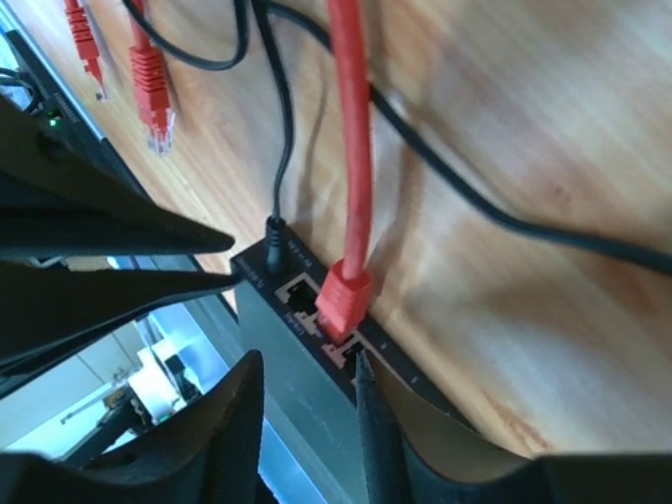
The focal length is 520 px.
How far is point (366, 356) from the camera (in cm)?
13.7
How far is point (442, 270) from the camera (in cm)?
12.6
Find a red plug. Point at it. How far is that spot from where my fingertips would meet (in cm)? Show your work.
Where the fingertips would meet: pixel (311, 360), depth ≈ 14.9 cm
Red plug: pixel (343, 298), depth ≈ 14.5 cm
Ahead = object depth - fingertip depth = 14.5 - 14.9 = -0.4 cm
Right of the fingertips ≈ 0.9 cm
Down from the fingertips ≈ -1.8 cm
Total distance = √(ahead² + right² + down²) = √((-0.4)² + 0.9² + (-1.8)²) = 2.1 cm
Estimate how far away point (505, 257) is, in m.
0.10
